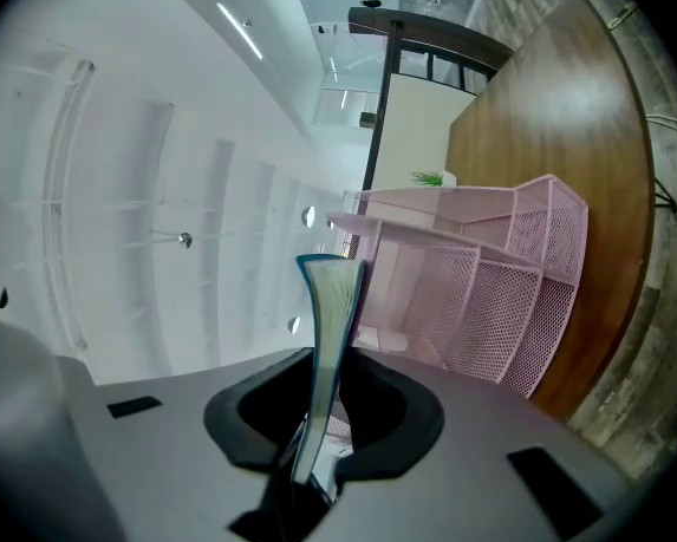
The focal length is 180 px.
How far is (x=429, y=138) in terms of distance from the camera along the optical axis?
1.776ft

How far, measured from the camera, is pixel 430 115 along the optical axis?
1.699 ft

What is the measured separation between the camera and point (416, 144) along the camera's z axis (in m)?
0.559

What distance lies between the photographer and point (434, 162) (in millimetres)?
557

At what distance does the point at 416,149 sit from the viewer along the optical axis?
563 millimetres

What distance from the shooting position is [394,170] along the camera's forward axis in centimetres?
59.9

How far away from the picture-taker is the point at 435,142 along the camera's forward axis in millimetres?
539
